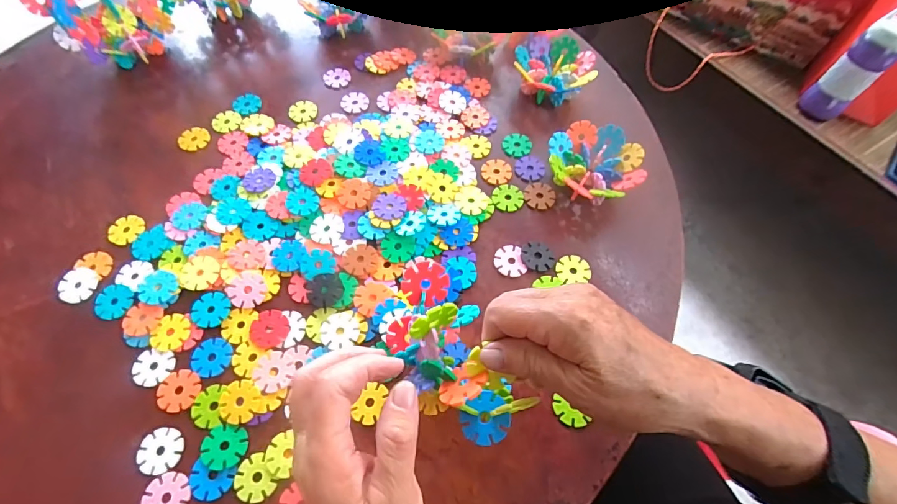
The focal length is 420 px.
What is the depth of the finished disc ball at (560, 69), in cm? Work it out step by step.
Opposite edges: (516, 69), (597, 70)
True size ≈ 9.3 cm
Apparent size = √((597 - 516)² + (70 - 69)²) = 81 px
Distance from the camera = focal length × true size / apparent size = 420 × 9.3 / 81 = 48.2 cm
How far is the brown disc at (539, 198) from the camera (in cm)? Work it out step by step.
Opposite edges: (524, 196), (555, 196)
True size ≈ 3.2 cm
Apparent size = 555 - 524 = 31 px
Distance from the camera = focal length × true size / apparent size = 420 × 3.2 / 31 = 43.4 cm
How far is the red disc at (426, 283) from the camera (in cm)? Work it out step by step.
Opposite edges: (400, 282), (450, 282)
True size ≈ 3.4 cm
Apparent size = 450 - 400 = 50 px
Distance from the camera = focal length × true size / apparent size = 420 × 3.4 / 50 = 28.6 cm
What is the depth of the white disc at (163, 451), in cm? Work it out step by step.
Opposite edges: (136, 451), (183, 451)
True size ≈ 3.5 cm
Apparent size = 183 - 136 = 47 px
Distance from the camera = focal length × true size / apparent size = 420 × 3.5 / 47 = 31.3 cm
